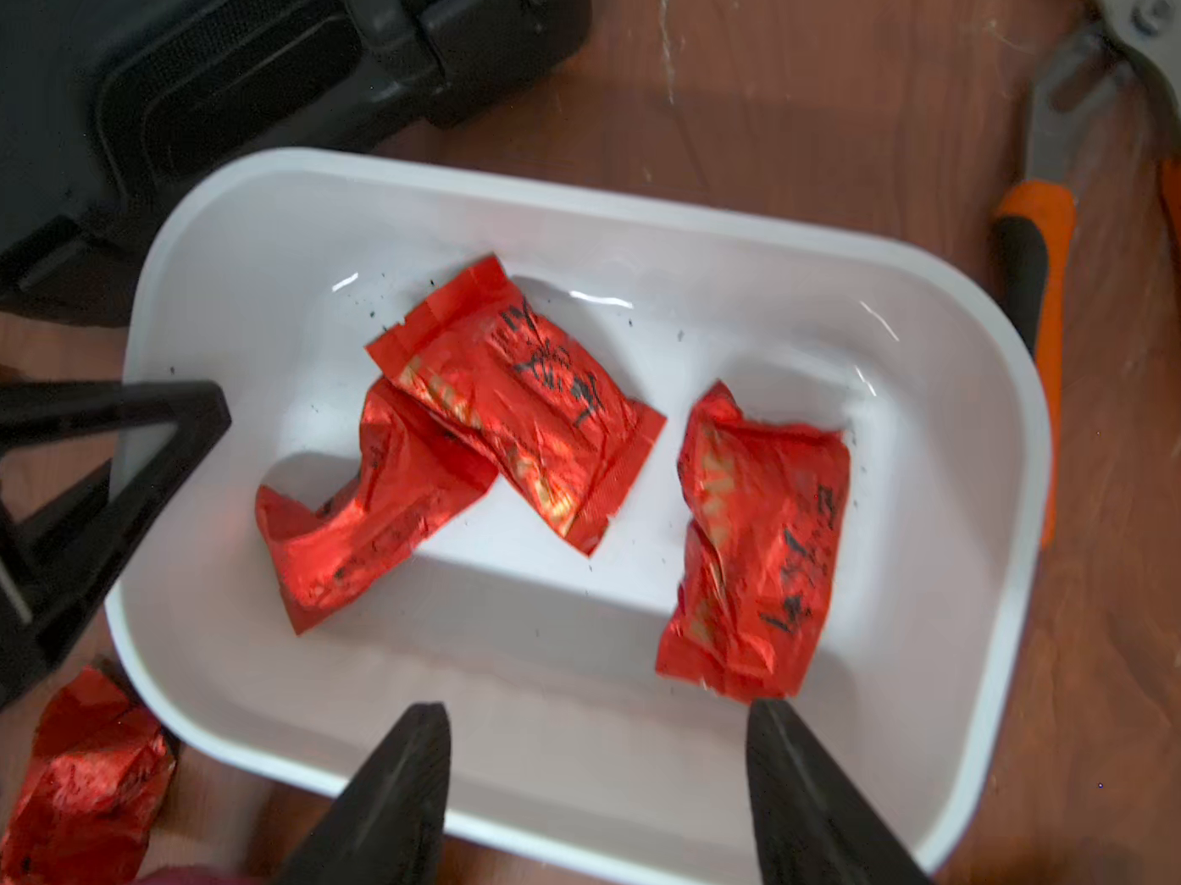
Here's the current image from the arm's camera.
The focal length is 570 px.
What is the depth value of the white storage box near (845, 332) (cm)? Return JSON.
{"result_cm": 18.9}
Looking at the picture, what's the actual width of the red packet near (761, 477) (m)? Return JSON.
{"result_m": 0.049}
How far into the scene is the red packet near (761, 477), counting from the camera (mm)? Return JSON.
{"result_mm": 188}
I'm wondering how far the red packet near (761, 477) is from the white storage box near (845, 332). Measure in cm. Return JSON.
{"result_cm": 5.3}
